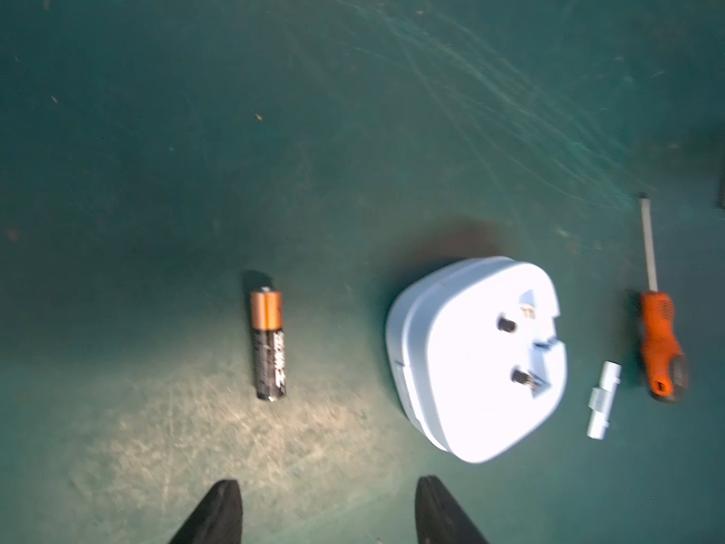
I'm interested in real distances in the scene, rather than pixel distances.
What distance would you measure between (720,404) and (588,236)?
25.9 cm

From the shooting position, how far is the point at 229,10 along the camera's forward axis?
0.149 m

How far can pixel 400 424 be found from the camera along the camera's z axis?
207 mm

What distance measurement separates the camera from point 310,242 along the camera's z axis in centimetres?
17.4

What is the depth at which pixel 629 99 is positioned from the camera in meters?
0.270

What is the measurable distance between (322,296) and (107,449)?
11.4cm

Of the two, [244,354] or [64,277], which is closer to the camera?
[64,277]

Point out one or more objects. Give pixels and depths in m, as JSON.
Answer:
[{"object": "orange screwdriver", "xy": [662, 342], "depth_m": 0.286}, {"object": "battery", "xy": [267, 345], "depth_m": 0.158}]

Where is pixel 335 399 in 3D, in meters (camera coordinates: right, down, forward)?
(-0.015, 0.064, 0.187)

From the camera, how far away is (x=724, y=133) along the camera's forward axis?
32.7 centimetres

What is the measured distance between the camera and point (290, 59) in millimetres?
162

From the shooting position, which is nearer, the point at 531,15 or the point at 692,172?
the point at 531,15

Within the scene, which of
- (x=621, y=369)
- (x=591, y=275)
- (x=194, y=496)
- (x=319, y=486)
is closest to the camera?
(x=194, y=496)

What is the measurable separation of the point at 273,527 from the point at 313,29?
0.231 meters

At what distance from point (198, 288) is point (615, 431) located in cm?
33.4

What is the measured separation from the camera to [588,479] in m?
0.292

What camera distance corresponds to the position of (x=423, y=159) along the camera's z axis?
0.199m

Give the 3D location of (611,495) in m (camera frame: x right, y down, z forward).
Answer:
(0.205, 0.173, 0.308)
